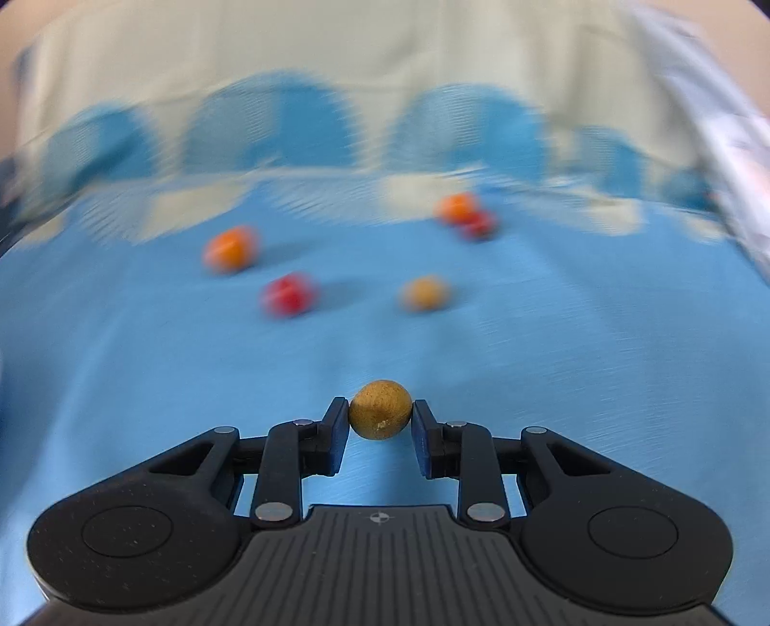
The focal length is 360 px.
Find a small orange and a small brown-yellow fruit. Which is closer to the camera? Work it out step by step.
Small orange: pixel (455, 207), depth: about 36.4 cm
Small brown-yellow fruit: pixel (380, 410), depth: about 13.2 cm
Comparison: 13.2 < 36.4
Closer to the camera: small brown-yellow fruit
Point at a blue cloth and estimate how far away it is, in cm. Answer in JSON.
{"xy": [145, 385], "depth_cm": 19.5}
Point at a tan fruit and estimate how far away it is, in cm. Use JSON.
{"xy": [426, 293], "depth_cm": 25.9}
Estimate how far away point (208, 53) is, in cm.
36.3
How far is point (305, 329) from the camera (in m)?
0.243
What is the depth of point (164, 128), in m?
0.400
